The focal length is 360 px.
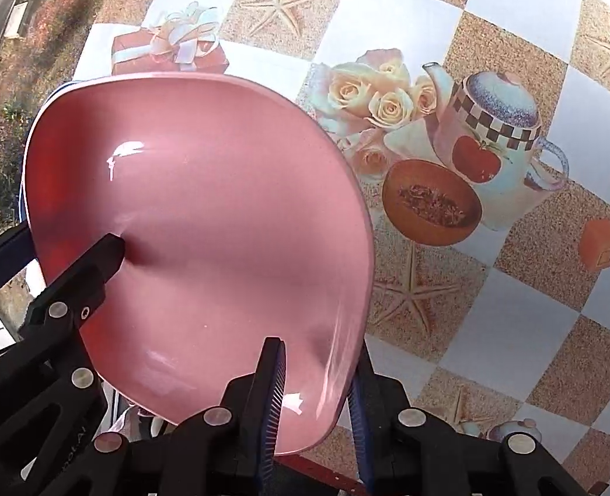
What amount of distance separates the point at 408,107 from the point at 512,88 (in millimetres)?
54

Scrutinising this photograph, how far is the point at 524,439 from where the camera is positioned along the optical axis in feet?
0.197

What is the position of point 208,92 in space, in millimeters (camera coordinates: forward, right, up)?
(92, -27, 44)

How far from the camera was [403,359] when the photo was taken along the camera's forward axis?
172mm

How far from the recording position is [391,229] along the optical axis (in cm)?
16.5

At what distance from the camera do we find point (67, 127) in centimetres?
11.3

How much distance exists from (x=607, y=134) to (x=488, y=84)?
0.071 metres

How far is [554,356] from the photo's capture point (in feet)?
0.494

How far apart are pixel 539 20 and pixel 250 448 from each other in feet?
0.708

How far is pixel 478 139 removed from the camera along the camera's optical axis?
0.148 m

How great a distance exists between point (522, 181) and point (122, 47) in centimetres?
24.7

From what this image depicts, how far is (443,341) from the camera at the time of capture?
0.543ft

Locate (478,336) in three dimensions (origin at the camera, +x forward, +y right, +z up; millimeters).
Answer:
(161, 87, -44)

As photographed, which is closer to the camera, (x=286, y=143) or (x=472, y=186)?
(x=286, y=143)

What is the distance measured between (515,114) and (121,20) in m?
0.246

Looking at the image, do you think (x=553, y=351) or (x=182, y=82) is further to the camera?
(x=553, y=351)

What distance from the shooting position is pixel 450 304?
0.533 feet

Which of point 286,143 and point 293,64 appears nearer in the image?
point 286,143

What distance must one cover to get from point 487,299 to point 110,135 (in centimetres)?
17.8

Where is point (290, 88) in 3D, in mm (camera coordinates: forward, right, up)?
(166, -7, 79)

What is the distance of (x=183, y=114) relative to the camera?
101mm
